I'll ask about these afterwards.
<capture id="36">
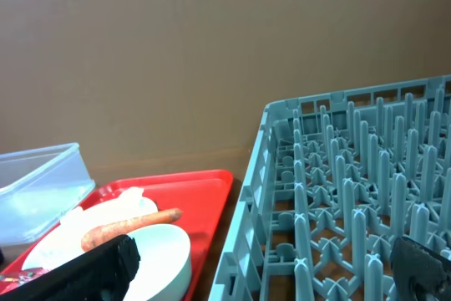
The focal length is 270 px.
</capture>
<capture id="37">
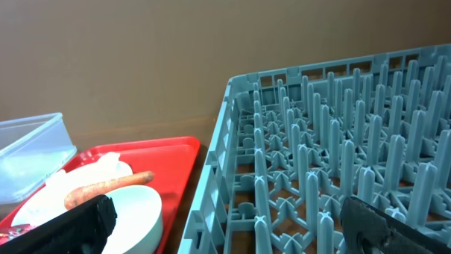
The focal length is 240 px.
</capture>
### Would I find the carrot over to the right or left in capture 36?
left

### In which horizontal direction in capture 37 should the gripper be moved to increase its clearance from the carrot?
right

